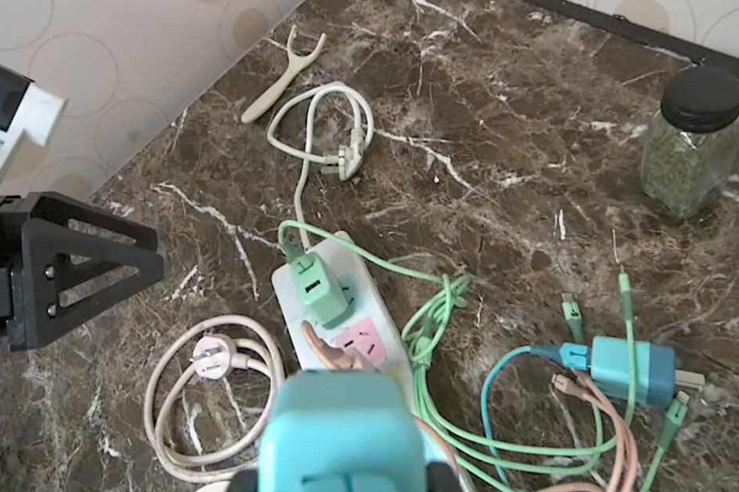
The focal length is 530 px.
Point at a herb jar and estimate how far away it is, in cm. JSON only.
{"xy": [694, 136], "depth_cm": 33.8}
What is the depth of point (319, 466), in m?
0.079
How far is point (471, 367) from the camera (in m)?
0.401
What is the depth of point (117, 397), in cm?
50.3
